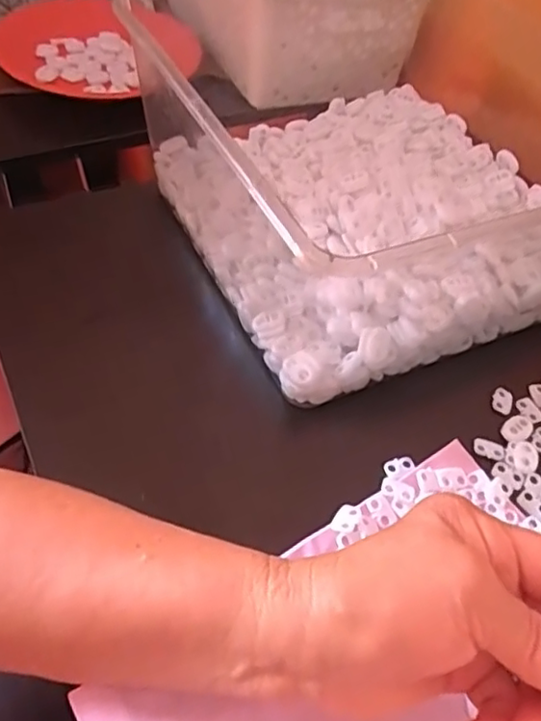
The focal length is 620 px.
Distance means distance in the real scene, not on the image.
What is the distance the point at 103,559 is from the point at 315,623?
88mm

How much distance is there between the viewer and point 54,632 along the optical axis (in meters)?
0.244

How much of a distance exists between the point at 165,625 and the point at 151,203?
357 millimetres

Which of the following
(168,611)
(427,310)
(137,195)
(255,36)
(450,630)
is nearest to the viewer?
(450,630)

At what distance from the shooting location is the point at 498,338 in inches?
17.39

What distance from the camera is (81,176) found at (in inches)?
21.34

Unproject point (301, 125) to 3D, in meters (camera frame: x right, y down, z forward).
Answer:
(0.027, -0.202, 0.526)

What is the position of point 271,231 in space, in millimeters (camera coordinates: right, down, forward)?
(1, -90, 428)

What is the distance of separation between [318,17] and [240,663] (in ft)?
1.794

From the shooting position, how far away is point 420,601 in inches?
8.45

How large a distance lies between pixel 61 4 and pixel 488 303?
1.848ft

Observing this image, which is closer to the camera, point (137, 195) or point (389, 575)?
point (389, 575)

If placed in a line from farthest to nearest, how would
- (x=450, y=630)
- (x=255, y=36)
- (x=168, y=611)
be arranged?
(x=255, y=36)
(x=168, y=611)
(x=450, y=630)

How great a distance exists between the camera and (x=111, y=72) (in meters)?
0.598

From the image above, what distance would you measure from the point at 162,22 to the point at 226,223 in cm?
30.8

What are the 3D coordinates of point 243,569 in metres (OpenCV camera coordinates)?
(-0.011, 0.080, 0.241)

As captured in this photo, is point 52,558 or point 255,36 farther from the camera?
point 255,36

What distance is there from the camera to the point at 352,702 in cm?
22.8

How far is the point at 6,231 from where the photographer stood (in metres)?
0.479

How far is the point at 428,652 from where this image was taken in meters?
0.214

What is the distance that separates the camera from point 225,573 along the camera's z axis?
9.44 inches

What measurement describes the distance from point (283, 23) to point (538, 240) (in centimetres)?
30.4

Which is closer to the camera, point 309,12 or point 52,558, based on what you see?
point 52,558
